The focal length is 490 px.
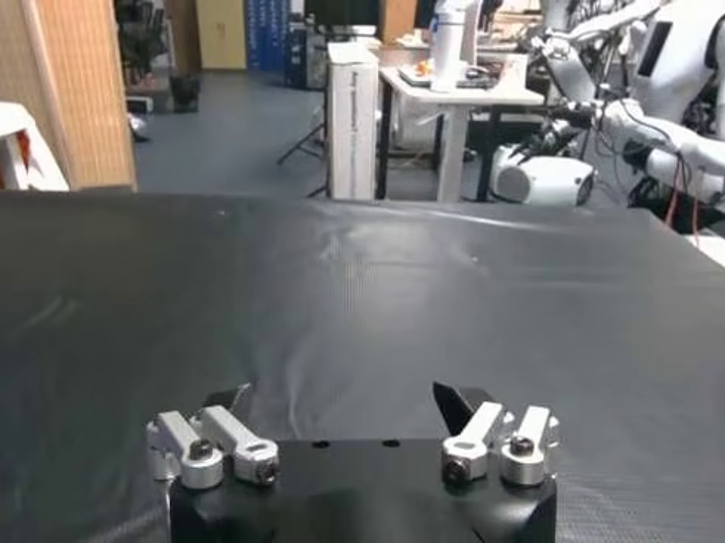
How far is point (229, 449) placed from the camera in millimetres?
156

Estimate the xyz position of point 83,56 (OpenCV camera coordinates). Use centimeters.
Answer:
(-127.3, -97.9, 210.6)

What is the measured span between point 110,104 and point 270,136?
174.5 cm

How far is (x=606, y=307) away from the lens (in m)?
0.424

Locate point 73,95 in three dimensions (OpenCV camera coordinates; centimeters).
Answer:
(-133.0, -81.1, 211.7)

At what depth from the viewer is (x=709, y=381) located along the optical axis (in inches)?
13.74

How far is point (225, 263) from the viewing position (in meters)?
0.453

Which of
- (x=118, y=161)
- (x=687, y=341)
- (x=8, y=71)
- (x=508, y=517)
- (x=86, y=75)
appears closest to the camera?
(x=508, y=517)

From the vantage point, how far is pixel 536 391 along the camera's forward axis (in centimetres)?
32.9

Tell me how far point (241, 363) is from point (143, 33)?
5.962 m

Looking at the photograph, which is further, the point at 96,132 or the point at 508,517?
the point at 96,132

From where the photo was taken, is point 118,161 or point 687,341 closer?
point 687,341

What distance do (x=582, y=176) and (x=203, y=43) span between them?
20.383ft

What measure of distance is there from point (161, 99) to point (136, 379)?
16.571ft

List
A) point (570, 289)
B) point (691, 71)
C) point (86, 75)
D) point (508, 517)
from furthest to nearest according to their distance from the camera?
point (86, 75) > point (691, 71) > point (570, 289) > point (508, 517)

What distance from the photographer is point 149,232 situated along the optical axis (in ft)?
1.652

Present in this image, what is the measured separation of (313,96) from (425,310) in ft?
17.977

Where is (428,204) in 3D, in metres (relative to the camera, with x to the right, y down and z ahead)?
(0.079, -0.082, 0.603)

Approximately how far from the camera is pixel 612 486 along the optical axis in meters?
0.268

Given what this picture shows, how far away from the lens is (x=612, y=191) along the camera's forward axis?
2990 mm

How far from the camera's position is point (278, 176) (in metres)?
3.114

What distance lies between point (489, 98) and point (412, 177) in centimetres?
190.1

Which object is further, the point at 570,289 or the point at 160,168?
the point at 160,168
